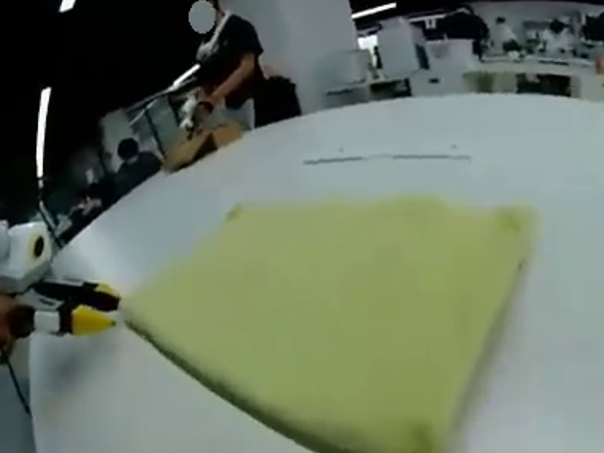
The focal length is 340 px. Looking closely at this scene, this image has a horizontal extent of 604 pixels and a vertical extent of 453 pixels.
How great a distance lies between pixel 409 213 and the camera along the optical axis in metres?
0.290

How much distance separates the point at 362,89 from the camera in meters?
3.095

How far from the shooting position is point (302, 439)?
138mm

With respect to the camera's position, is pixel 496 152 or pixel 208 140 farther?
pixel 208 140

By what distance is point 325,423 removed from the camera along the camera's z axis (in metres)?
0.140

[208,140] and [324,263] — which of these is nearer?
[324,263]

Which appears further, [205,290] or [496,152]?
[496,152]

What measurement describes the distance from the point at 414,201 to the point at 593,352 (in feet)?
0.699

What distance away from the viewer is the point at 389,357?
0.525ft

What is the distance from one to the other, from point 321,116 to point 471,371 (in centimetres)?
112.6

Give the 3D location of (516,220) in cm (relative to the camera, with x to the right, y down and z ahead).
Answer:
(16.2, -1.2, 22.4)

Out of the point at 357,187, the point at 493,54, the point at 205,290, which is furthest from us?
the point at 493,54

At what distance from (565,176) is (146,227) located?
2.442 feet

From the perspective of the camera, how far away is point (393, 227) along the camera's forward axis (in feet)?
0.904

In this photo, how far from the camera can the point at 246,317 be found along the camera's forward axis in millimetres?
243

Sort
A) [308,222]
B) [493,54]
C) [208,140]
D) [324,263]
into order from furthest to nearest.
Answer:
[493,54], [208,140], [308,222], [324,263]

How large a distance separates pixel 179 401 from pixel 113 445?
72 millimetres

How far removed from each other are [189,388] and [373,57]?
111.17 inches

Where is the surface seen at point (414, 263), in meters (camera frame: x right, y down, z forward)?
(0.077, 0.025, 0.219)

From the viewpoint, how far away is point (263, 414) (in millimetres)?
161

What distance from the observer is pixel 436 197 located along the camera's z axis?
12.26 inches

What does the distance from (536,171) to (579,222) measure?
0.122m

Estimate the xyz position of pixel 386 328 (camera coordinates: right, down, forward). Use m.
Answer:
(0.047, 0.057, 0.178)
